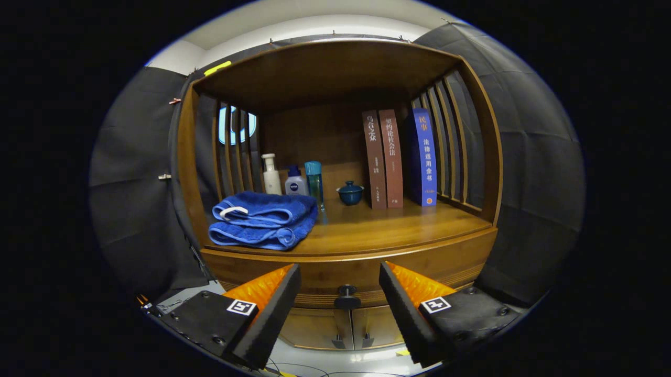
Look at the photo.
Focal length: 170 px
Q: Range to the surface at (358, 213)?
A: 376 millimeters.
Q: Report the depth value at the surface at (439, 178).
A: 408 millimeters.
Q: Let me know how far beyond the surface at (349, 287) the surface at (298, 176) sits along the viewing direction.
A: 231 millimeters.
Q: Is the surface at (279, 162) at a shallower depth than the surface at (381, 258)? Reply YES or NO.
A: NO.
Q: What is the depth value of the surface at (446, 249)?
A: 199 millimeters.
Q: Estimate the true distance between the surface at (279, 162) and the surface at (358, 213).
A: 342 millimeters.
